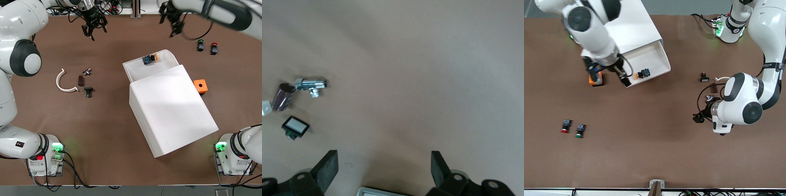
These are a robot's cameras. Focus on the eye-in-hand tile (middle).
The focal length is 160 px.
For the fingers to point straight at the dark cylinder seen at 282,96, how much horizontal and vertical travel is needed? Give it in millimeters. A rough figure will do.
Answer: left by 222 millimetres; up by 54 millimetres
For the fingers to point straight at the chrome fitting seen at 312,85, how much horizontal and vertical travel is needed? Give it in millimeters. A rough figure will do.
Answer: left by 153 millimetres; up by 77 millimetres
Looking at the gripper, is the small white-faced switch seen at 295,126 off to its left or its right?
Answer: left
